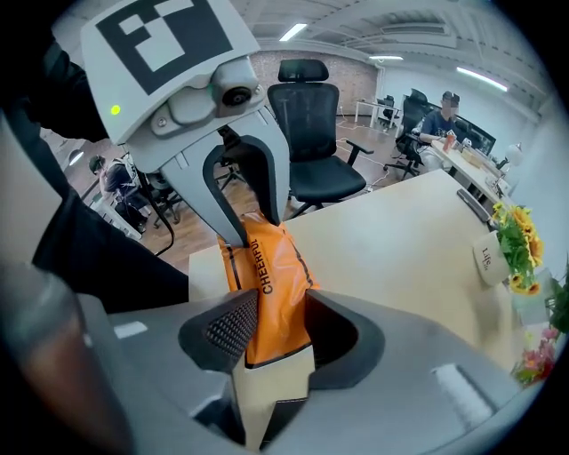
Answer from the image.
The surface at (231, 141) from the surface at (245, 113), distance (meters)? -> 0.025 meters
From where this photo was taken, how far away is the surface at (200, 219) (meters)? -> 1.428 meters
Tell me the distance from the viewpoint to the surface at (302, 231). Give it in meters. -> 0.249 meters
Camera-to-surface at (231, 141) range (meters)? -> 0.093 meters
